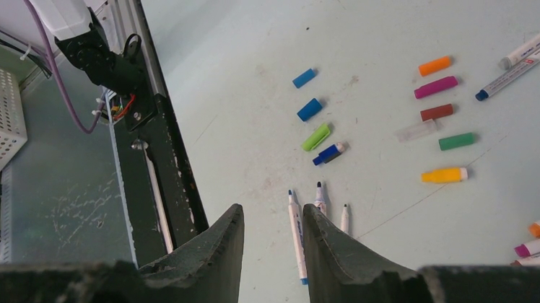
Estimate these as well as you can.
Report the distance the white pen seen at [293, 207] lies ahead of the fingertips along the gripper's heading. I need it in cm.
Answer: 12.6 cm
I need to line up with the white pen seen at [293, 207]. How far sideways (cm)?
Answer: right 2.4 cm
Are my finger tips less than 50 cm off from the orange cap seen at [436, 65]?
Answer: yes
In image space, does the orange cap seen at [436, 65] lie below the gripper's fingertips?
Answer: no
